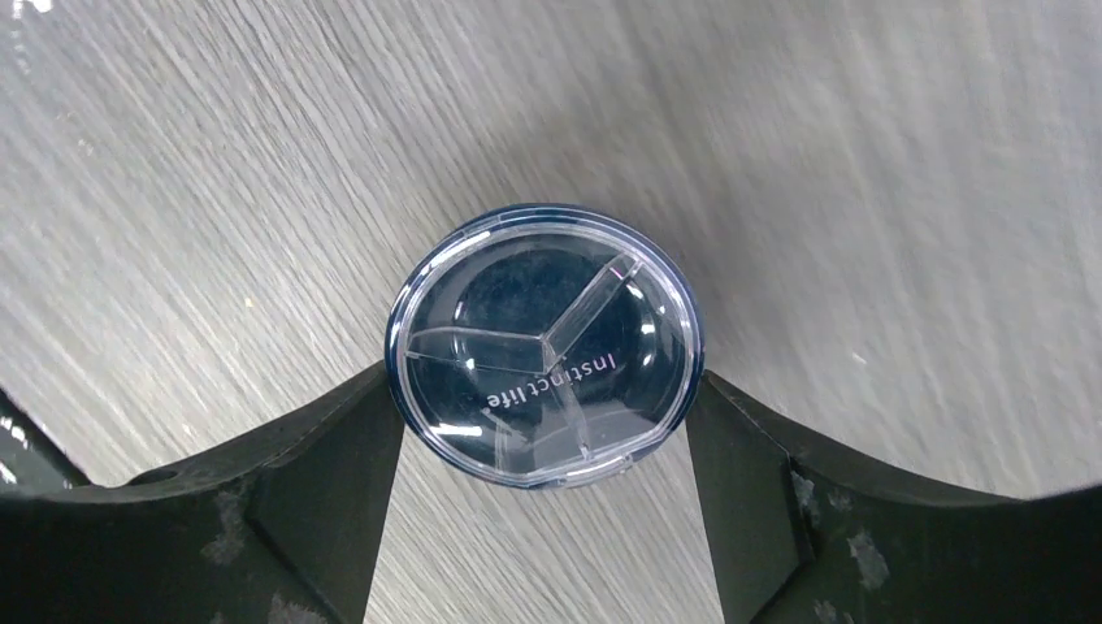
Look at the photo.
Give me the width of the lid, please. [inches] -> Roughly 2.8 in.
